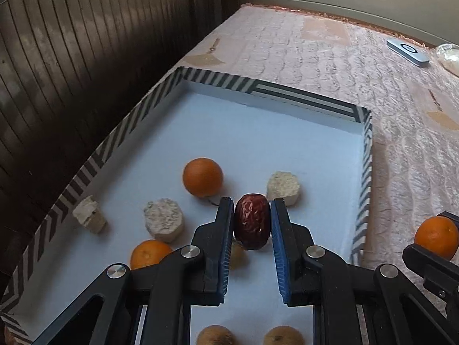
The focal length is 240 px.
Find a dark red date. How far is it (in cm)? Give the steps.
Position in the image: (252, 214)
Edge pixels: (252, 193), (252, 249)
Span in pixels = 249 - 193 = 56 px
Actual span ~ 2.9 cm
Depth = focal length * actual span / span in pixels = 240 * 2.9 / 56 = 12.4 cm
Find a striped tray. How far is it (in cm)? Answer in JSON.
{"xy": [258, 94], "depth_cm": 26.2}
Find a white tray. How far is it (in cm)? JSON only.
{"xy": [258, 128], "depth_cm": 25.4}
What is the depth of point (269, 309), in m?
0.140
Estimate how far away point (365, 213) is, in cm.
15.2
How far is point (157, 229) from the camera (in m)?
0.159
